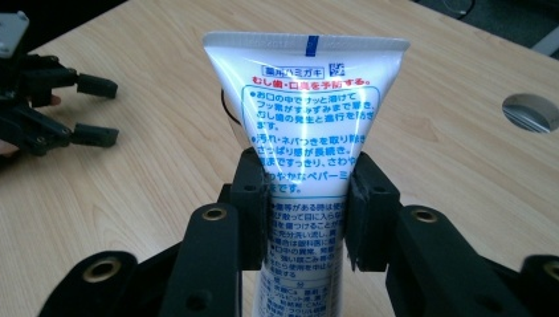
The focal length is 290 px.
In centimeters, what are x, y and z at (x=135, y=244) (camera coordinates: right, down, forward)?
(-12.8, 7.7, 25.4)

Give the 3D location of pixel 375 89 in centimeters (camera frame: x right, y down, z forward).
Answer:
(2.8, -2.0, 8.5)

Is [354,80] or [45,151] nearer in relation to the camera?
[354,80]

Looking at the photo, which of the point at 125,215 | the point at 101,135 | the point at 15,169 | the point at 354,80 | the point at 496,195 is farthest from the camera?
the point at 15,169

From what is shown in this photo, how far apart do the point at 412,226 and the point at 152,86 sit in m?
0.362

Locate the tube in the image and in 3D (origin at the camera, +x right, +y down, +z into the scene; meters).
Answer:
(306, 133), at (0.008, -0.007, 0.085)

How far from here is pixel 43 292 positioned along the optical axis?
24.2 centimetres

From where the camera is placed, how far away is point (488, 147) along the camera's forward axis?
0.873 ft

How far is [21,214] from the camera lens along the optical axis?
0.931 feet

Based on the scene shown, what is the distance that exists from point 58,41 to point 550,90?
0.635 m

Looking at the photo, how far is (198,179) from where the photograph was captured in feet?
0.926

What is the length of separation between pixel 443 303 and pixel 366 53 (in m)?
0.066

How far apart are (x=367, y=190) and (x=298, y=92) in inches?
1.33

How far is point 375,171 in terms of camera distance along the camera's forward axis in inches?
3.41

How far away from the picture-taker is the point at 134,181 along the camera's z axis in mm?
291

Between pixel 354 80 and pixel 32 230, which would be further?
pixel 32 230

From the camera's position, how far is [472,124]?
281 mm

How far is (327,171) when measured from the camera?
86 millimetres
